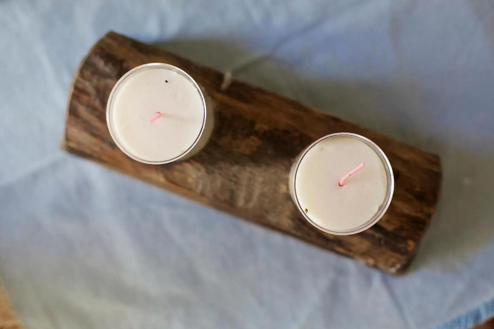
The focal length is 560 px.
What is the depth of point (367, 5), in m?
0.30
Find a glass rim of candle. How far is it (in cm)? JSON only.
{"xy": [381, 206], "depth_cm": 25.1}
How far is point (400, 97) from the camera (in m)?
0.30
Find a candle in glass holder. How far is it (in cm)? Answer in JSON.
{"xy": [158, 114], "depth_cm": 25.7}
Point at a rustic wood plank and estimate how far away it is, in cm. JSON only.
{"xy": [252, 156], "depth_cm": 27.2}
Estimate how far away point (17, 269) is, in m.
0.31
